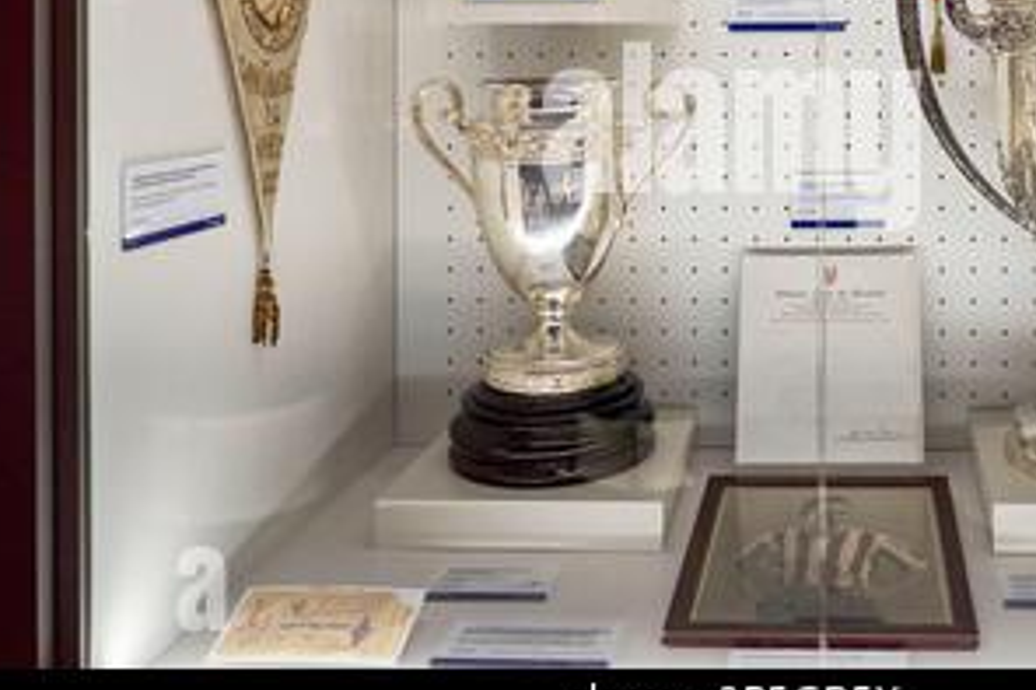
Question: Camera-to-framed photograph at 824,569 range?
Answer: about 1.78 meters

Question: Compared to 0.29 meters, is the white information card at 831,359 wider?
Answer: no

